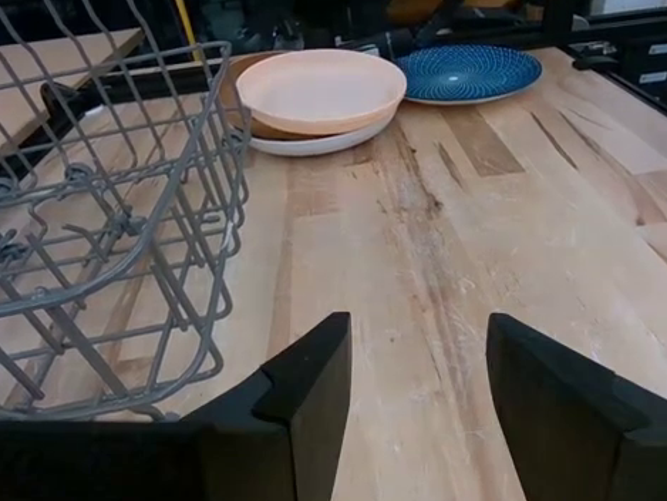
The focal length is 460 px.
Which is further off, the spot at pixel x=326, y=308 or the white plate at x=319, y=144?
the white plate at x=319, y=144
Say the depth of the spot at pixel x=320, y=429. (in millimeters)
75 millimeters
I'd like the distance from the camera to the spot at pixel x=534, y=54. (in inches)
24.9 inches
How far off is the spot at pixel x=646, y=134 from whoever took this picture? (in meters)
0.433 meters
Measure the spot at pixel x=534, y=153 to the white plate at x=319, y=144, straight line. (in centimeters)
21.1 centimeters
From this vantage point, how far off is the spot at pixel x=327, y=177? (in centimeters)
44.6 centimeters
